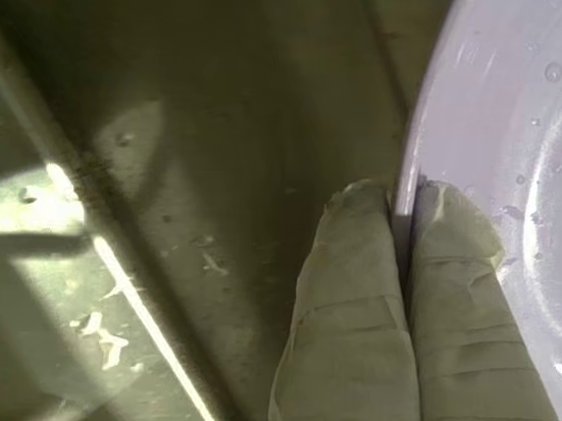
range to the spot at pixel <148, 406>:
31.9 cm.
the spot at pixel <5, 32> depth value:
27.4 cm.
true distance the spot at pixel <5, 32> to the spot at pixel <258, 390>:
20.3 cm.
